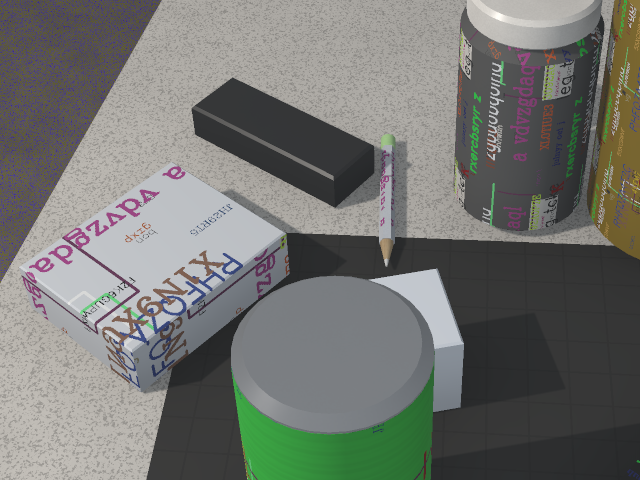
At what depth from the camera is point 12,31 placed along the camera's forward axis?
183.1 cm

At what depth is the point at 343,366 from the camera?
39.9cm

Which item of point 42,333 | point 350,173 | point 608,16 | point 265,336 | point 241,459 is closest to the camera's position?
point 265,336

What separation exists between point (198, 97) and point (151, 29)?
73 mm

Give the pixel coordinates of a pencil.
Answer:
(387,196)

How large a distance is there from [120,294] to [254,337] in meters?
0.160

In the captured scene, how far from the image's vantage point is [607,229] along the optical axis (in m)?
0.593

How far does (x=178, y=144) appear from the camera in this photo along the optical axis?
67.0cm

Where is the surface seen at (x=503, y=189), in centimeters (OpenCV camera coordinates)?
(8.5, -2.3, 58.8)

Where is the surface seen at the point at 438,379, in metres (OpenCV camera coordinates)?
(0.049, 0.057, 0.521)

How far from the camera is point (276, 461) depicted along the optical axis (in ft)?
1.334

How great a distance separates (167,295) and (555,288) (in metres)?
0.178

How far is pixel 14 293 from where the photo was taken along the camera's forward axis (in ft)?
1.960

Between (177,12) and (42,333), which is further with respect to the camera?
(177,12)

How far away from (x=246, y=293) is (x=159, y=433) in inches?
3.10

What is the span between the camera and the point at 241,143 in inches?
25.54

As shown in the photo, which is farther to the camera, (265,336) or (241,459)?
(241,459)

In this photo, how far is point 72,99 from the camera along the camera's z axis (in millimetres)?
1711
